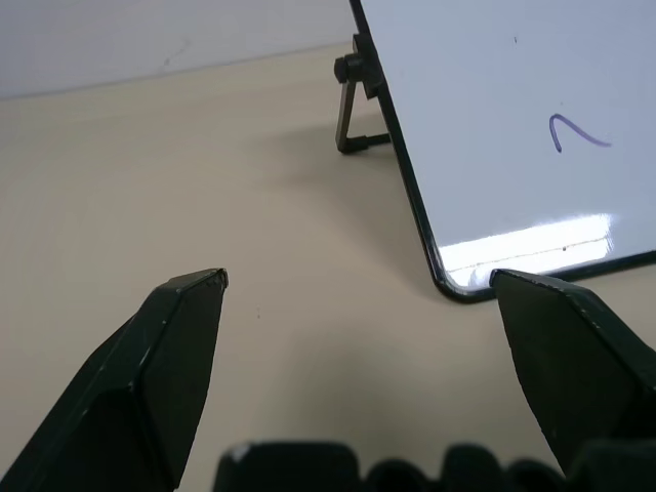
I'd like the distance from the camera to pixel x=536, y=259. 17.6 cm
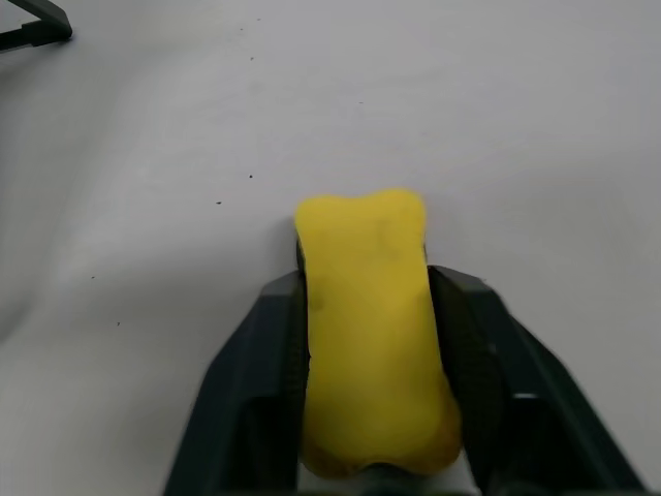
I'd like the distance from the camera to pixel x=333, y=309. 8.9 cm
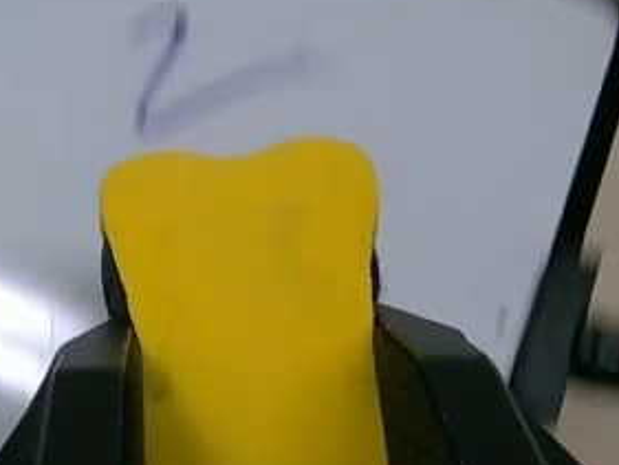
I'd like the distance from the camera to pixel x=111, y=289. 11.0 cm
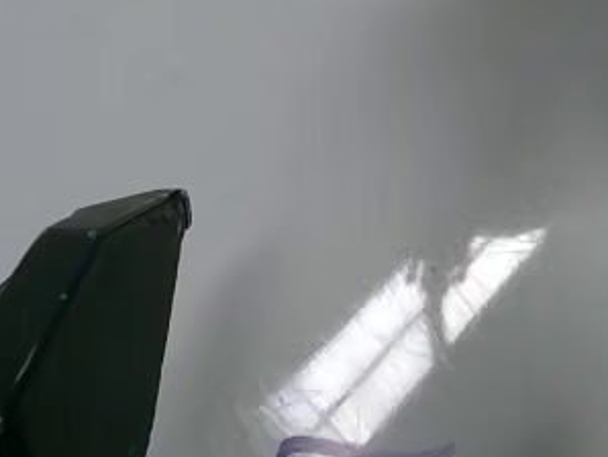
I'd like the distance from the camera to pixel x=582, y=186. 16.5 cm
